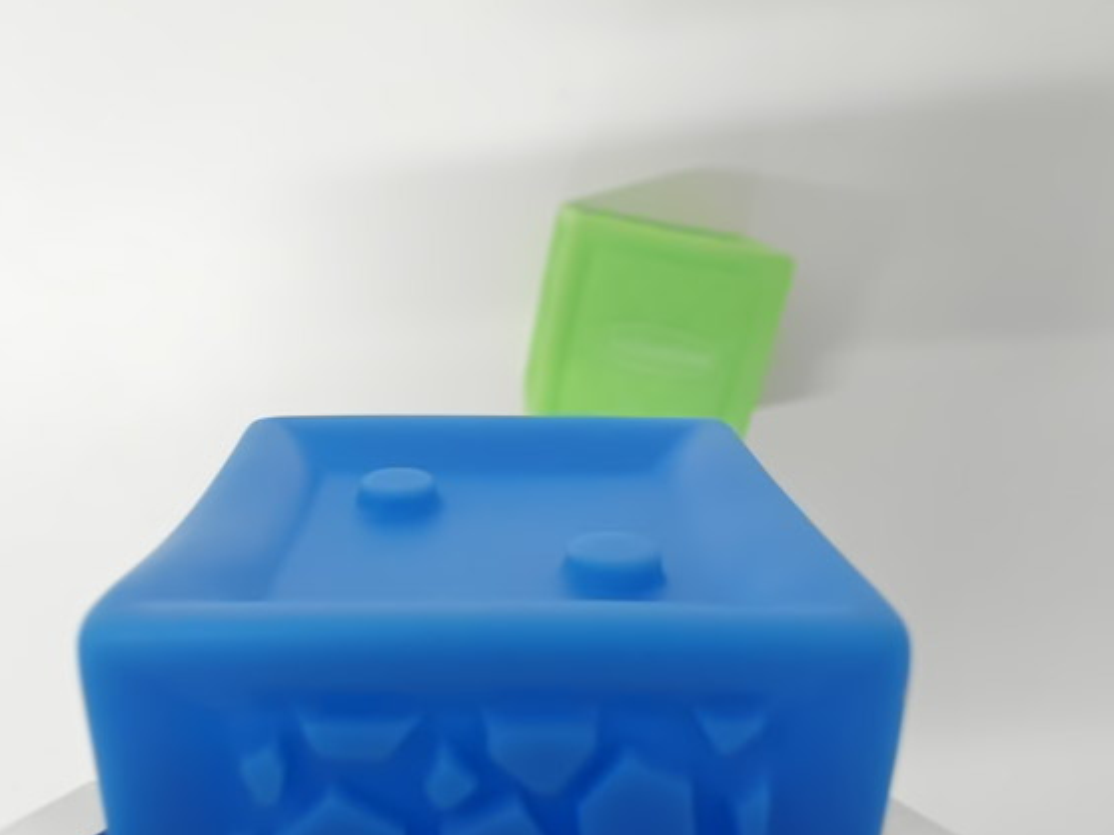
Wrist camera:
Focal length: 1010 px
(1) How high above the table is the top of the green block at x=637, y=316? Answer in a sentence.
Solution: Measured up from the table, the highest point of the green block at x=637, y=316 is at 54 millimeters.
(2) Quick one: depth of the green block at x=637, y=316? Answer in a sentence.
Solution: From the lens, the green block at x=637, y=316 is about 242 millimeters away.
